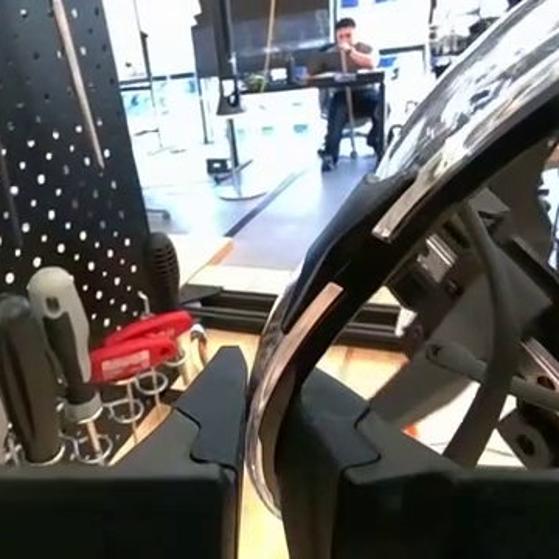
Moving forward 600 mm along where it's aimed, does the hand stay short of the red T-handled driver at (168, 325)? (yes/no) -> No.
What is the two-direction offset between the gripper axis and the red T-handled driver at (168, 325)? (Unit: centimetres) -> Left: 4.1 cm, down: 10.8 cm.
